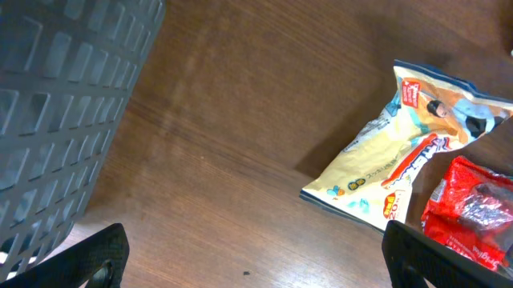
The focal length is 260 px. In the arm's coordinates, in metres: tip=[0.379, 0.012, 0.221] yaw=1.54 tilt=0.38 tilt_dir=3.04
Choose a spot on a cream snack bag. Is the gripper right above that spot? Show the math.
Cream snack bag: at (438, 114)
Spot straight below the gripper: (251, 156)
Gap right in the picture ≈ 0.171 m
Gap up in the picture ≈ 0.050 m
Picture right, in the arm's axes = (cos(yaw), sin(yaw)) = (cos(1.54), sin(1.54)) = (0.031, 1.000)
Picture up, in the arm's axes = (-sin(yaw), cos(yaw)) = (-1.000, 0.031)
Move = gap right × picture right + gap up × picture up = 0.171 × (0.031, 1.000) + 0.050 × (-1.000, 0.031) = (-0.045, 0.173) m
New position = tip + move = (0.379, 0.012) + (-0.045, 0.173) = (0.334, 0.185) m
Distance to move = √((-0.045)² + 0.173²) = 0.179 m
Lined up (within 0.02 m)? 0.179 ≥ 0.02, so no
